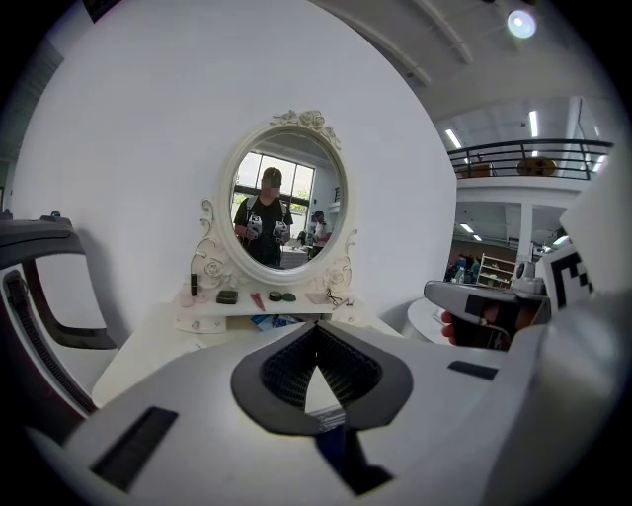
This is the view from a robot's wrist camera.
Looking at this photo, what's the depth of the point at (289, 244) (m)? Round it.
Roughly 0.59 m.
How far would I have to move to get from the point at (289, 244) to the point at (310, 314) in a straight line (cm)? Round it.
approx 30 cm
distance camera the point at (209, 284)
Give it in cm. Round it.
Its depth is about 46 cm.
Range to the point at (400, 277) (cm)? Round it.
The camera is 89 cm from the point at (400, 277).
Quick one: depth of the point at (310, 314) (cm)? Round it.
57 cm or so.
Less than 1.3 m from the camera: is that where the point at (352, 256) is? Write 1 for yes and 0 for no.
1
